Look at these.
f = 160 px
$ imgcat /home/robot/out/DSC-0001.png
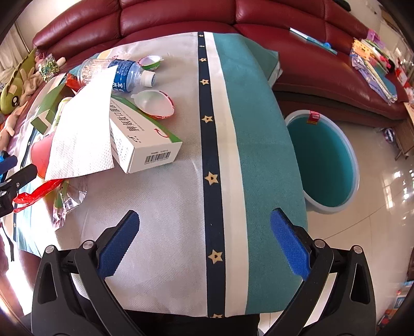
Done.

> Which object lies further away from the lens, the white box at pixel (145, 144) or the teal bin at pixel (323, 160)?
The farther one is the teal bin.
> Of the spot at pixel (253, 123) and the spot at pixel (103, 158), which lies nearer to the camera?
That's the spot at pixel (103, 158).
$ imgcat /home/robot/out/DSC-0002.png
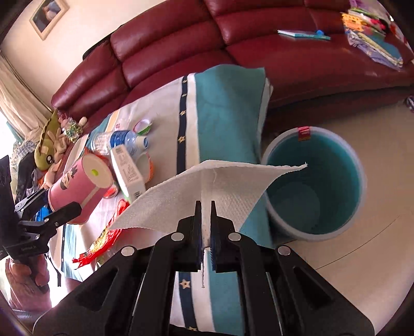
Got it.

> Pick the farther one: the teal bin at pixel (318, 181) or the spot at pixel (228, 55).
The spot at pixel (228, 55), it's more distant.
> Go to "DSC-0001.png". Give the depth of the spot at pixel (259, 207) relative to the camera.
About 17.0 cm from the camera.
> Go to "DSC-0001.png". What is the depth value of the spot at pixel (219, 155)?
The camera is 19.6 cm from the spot at pixel (219, 155).
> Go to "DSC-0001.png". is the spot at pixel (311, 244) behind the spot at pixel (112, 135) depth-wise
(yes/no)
no
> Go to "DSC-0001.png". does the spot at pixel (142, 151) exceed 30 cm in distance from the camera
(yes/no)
no
